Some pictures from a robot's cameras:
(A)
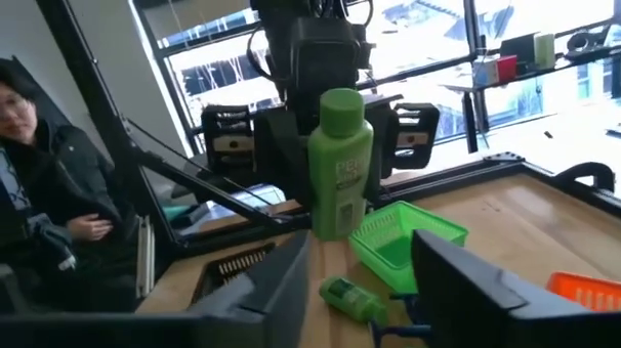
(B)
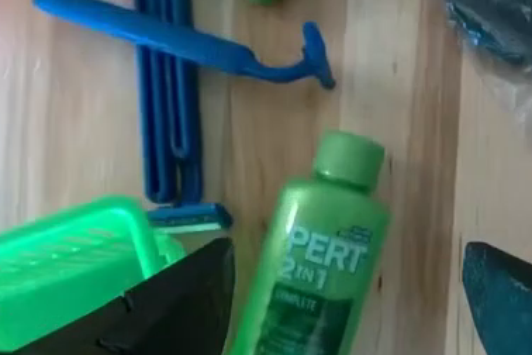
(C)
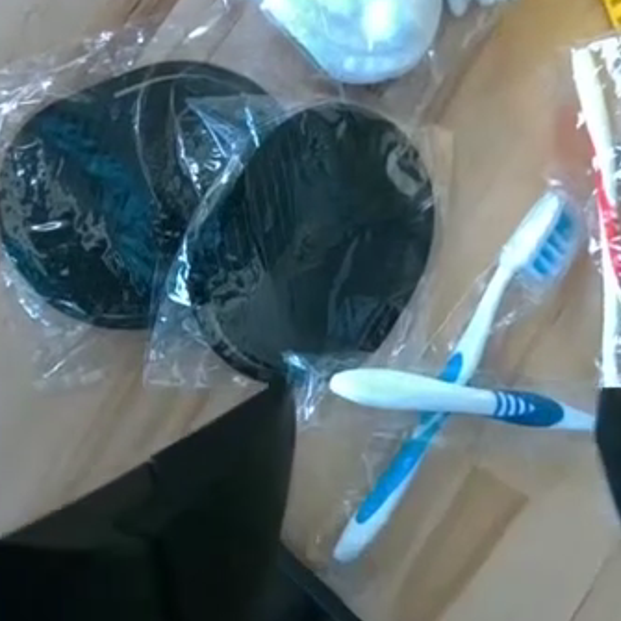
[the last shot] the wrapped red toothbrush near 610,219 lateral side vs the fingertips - right
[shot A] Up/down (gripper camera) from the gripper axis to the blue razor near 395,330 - down
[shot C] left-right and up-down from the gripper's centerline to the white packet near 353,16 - left by 2 cm, up by 8 cm
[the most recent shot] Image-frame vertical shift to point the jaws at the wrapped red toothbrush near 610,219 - up
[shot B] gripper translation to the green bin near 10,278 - left by 11 cm, down by 3 cm, forward by 4 cm
